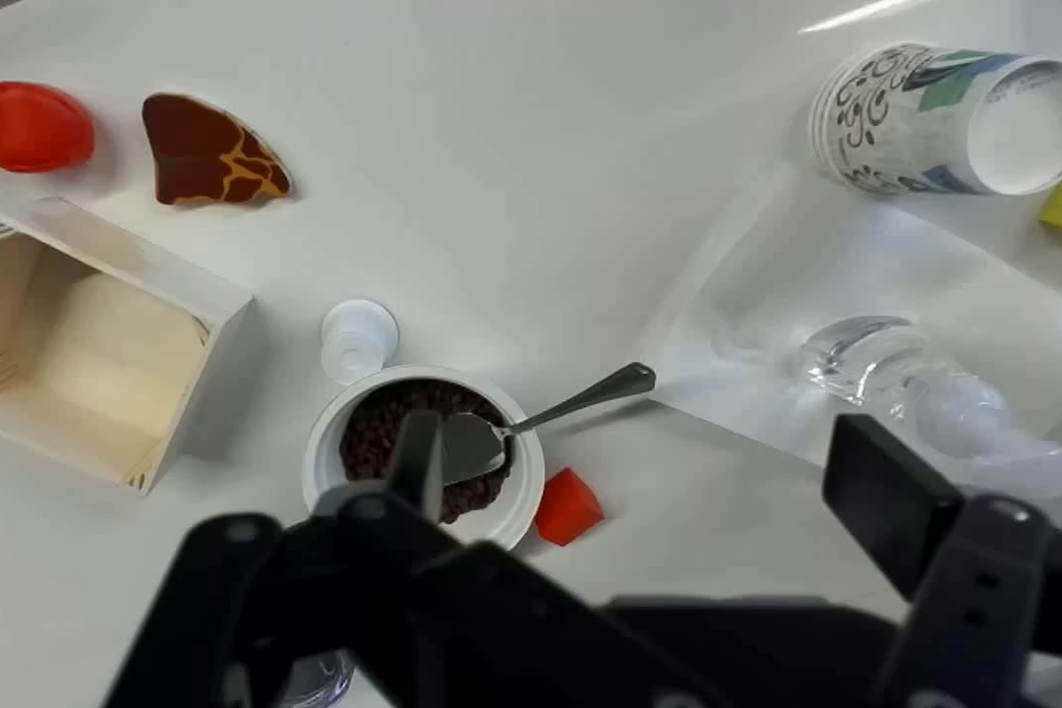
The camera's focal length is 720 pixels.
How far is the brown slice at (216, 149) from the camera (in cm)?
41.8
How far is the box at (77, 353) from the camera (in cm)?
44.9
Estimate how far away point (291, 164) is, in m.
0.449
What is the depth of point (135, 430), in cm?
50.2
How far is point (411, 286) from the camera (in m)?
0.477
